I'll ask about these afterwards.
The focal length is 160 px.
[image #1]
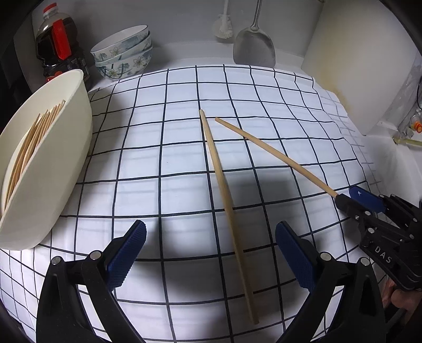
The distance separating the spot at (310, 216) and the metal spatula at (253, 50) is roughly 29.8 cm.
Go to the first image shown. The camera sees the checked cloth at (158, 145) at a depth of 17.1 cm.
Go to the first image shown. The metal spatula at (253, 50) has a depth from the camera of 23.3 cm.
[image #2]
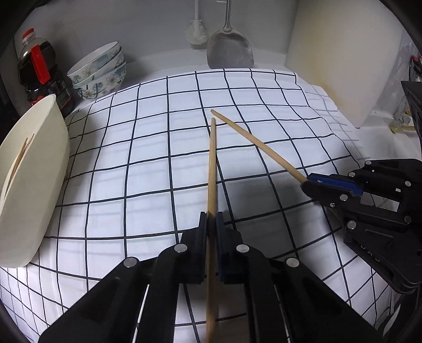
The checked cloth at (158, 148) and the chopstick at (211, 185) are 7.5 cm apart.
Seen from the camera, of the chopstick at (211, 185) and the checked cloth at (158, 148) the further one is the checked cloth.
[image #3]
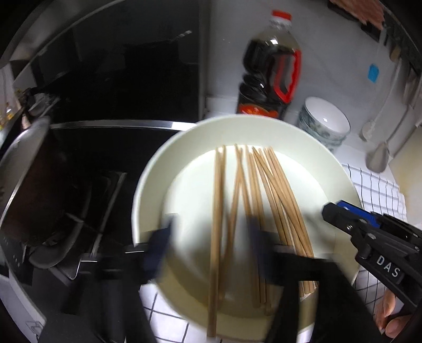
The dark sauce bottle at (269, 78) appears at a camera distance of 21.1 cm.
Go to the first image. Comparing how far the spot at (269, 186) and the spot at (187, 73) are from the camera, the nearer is the spot at (269, 186).
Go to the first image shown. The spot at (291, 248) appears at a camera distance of 8.0 cm.
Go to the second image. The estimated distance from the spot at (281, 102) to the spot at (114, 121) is 25.9 cm.
